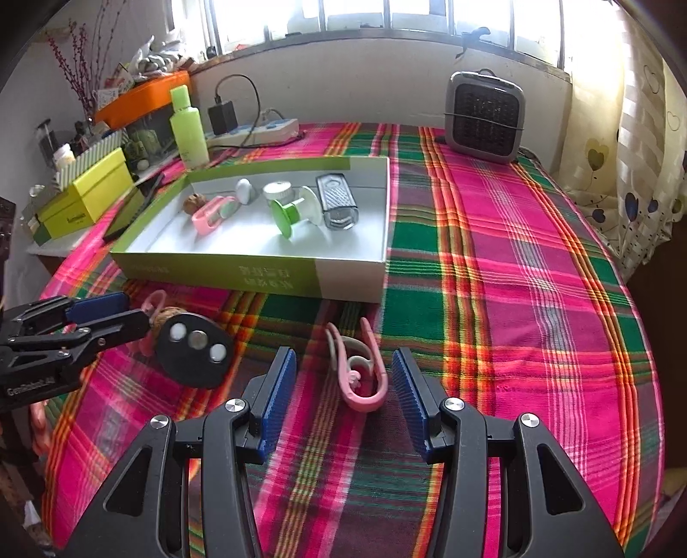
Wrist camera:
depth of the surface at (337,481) 97 mm
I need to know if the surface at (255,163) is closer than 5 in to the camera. nope
